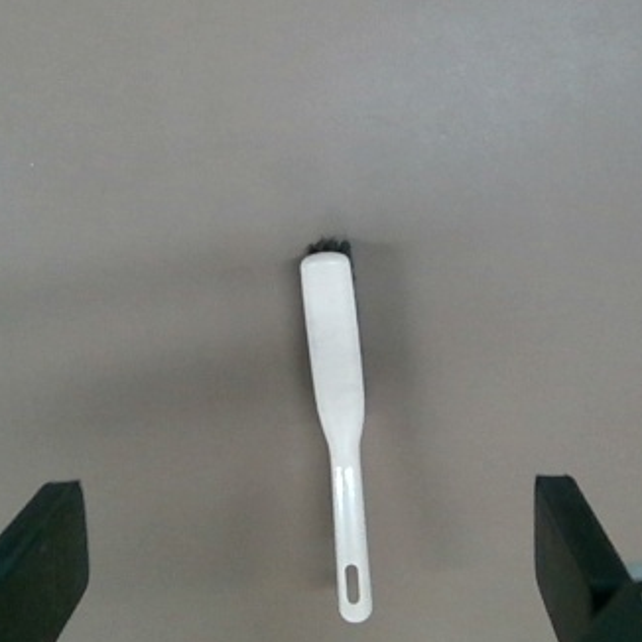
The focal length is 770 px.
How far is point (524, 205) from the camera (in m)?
0.615
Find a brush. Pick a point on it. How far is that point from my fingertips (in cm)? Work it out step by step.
Where the fingertips would meet: pixel (311, 491), depth ~ 16.4 cm
Brush: pixel (331, 400), depth ~ 59.5 cm
Forward = object depth - fingertip depth = 59.5 - 16.4 = 43.1 cm
Right of the fingertips ~ -1.2 cm
Down from the fingertips ~ 8.6 cm
Straight-line distance = sqrt(forward**2 + right**2 + down**2) = sqrt(43.1**2 + (-1.2)**2 + 8.6**2) = 44.0 cm
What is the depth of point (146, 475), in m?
0.650
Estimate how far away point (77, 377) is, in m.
0.644
